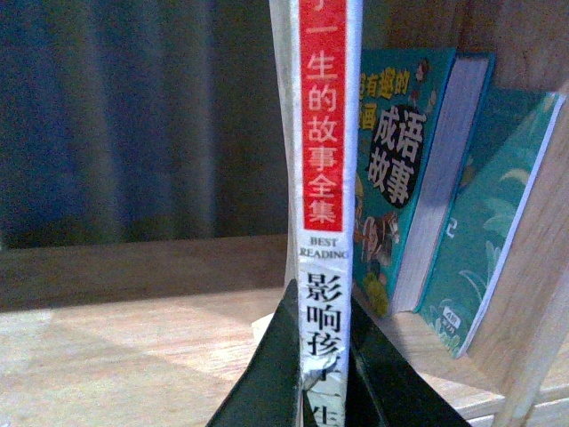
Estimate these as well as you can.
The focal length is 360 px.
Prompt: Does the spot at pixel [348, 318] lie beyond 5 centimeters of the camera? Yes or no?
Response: yes

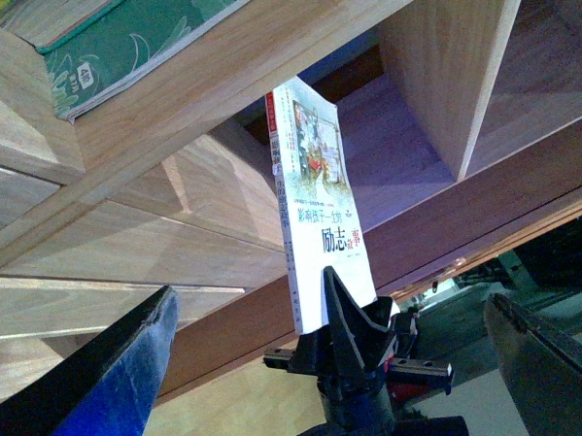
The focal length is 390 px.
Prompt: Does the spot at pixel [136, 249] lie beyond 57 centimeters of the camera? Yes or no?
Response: no

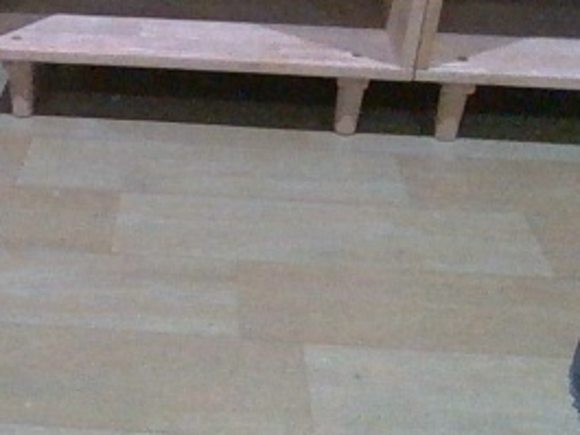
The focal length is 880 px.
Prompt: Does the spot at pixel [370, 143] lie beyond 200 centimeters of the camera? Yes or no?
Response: no

